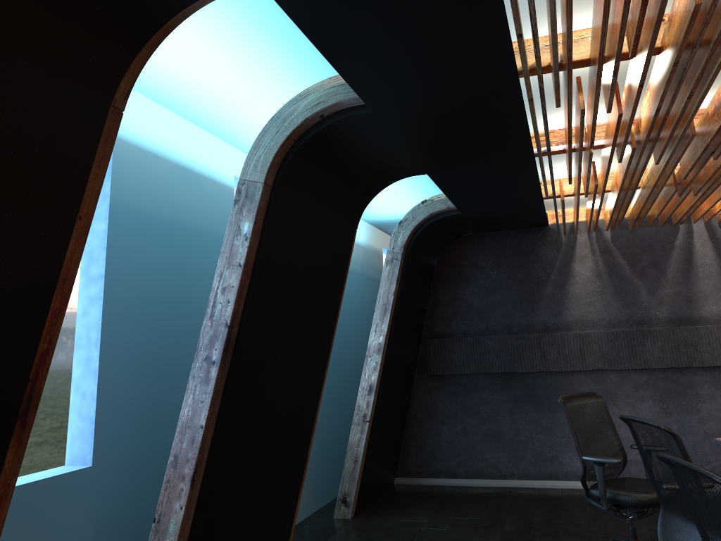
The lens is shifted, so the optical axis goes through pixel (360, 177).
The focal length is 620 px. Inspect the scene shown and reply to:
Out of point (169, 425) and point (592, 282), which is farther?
point (592, 282)

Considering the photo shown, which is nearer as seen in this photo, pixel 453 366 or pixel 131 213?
pixel 131 213

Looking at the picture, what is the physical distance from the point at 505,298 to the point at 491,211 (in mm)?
1700

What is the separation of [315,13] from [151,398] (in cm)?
307

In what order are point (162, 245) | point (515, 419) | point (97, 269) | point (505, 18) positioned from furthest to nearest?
point (515, 419), point (162, 245), point (97, 269), point (505, 18)

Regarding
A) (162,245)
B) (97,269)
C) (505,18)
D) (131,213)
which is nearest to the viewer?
(505,18)

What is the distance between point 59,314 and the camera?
2371mm

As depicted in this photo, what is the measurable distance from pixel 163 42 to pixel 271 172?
1070 millimetres

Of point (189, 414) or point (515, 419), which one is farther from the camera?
point (515, 419)

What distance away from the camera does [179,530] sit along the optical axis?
3357 mm

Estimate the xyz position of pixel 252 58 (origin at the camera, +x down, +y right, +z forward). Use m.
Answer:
(-0.80, -0.72, 4.13)

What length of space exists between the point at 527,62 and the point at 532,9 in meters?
0.77

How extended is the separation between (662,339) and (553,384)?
1.37 m

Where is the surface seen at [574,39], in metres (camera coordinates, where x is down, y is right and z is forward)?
(-0.75, 1.15, 3.32)

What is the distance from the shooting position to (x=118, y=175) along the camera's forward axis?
4255 millimetres

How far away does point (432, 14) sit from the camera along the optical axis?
266 cm

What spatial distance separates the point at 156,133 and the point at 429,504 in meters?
4.92

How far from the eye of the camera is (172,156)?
489 cm

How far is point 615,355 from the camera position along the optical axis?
24.0ft

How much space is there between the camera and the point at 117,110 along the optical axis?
2.52 m

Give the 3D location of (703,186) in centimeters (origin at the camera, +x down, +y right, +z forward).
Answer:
(7, 301, 541)

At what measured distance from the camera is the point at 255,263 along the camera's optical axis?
372cm

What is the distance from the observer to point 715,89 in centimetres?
502
